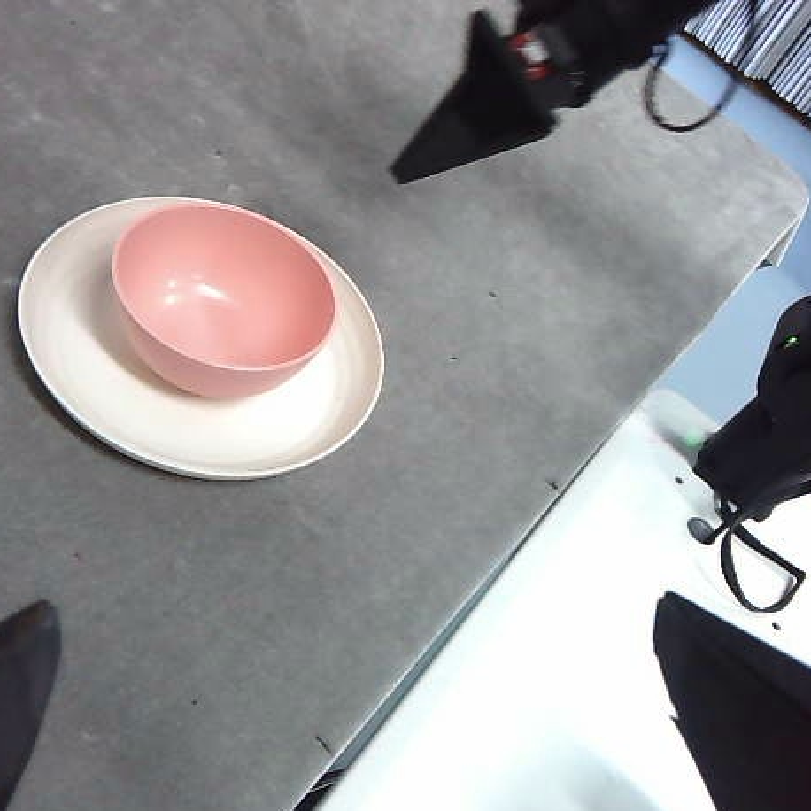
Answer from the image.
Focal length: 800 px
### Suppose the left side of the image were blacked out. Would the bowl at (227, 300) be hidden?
yes

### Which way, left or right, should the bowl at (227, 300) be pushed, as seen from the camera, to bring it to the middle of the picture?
right

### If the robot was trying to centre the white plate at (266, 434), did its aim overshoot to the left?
no

